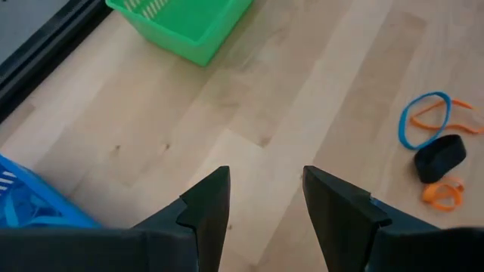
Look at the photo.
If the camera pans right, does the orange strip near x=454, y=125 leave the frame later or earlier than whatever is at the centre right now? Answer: Later
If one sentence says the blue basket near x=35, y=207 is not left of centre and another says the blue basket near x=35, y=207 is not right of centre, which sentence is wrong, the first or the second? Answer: The first
